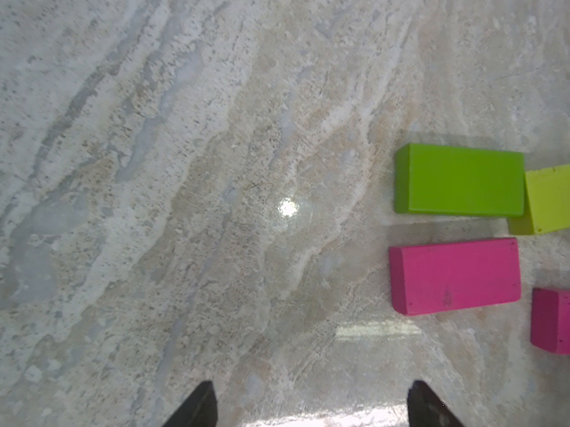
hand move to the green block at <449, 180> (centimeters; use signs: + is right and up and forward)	[6.2, 4.0, 7.0]
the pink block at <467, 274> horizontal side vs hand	right
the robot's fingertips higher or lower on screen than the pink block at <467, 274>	lower
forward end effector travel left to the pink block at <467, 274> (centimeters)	5.2
